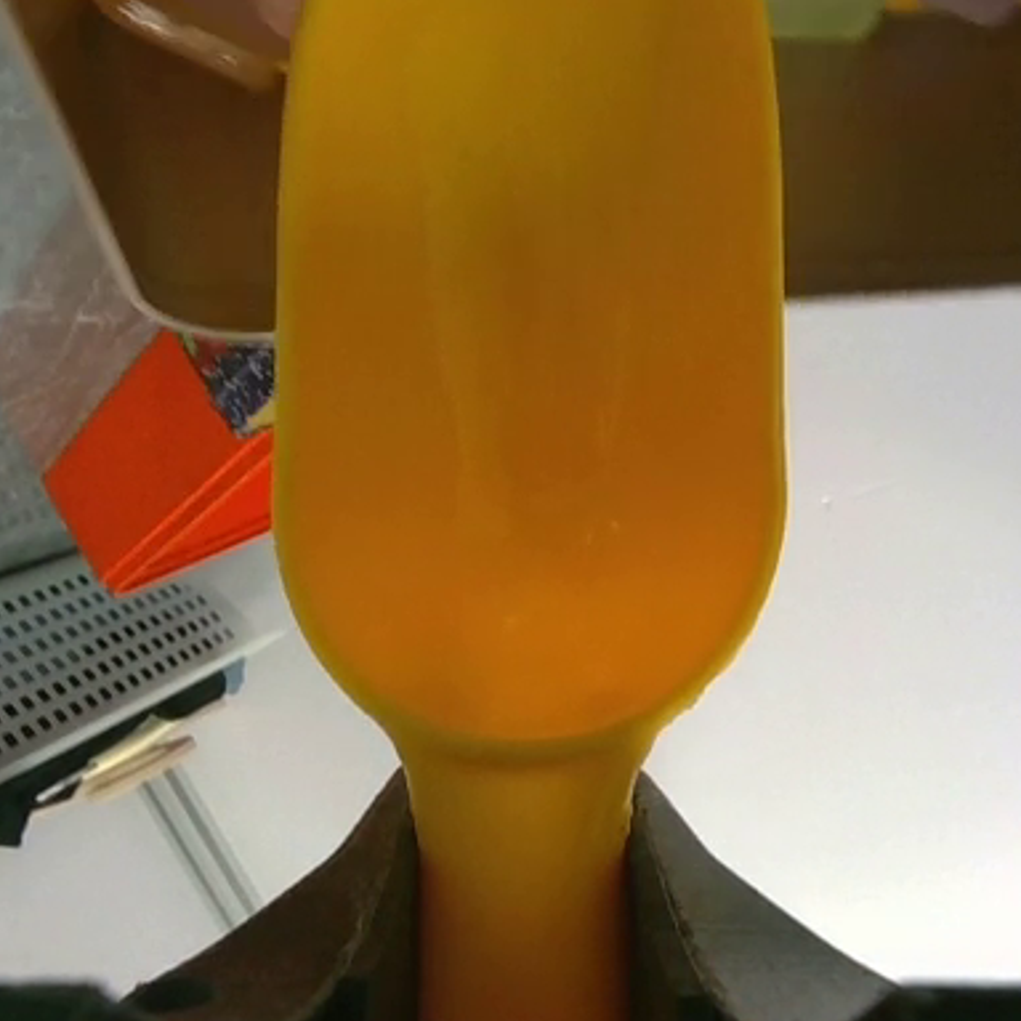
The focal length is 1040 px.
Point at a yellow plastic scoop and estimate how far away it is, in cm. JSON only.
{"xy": [530, 482], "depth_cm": 10.5}
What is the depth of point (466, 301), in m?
0.104
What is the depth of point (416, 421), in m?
0.104
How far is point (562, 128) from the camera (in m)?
0.102
